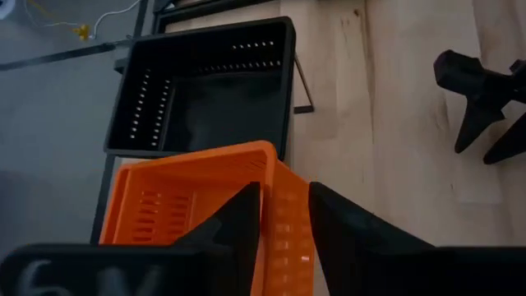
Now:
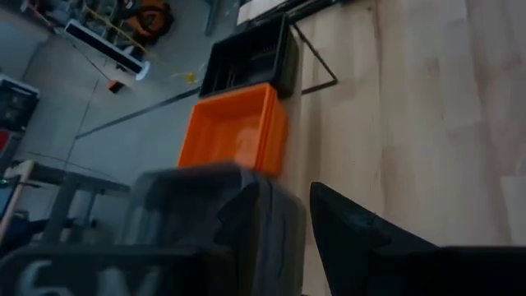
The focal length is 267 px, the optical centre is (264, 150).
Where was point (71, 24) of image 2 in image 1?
out of view
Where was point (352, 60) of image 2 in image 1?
[335, 82]
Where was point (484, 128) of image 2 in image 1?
[503, 213]
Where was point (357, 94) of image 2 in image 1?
[341, 133]
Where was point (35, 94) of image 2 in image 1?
out of view
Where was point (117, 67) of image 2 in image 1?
out of view
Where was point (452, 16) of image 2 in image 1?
[461, 53]
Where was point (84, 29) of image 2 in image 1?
out of view
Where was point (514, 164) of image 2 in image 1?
out of view
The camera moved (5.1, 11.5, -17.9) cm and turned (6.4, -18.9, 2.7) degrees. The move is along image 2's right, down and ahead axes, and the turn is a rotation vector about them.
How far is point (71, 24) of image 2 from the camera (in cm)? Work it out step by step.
In image 1: out of view, so can't triangulate
Estimated depth ≈ 305.1 cm
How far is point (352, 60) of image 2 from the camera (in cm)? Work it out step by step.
In image 1: (335, 82)
Lens distortion: small
Corrected for the turn = (335, 82) rotated by (-6.4, 18.9, -2.7) degrees = (436, 99)
Disparity in x = 436 - 352 = 84 px
Pixels from centre = 436 - 264 = 172 px
Depth = (focal length * move right - pixels from centre * move ahead) / disparity = (267 * 5.1 - 172 * (-17.9)) / 84 = (1361.7 - (-3078.8)) / 84 = 4440.5 / 84 = 52.9 cm
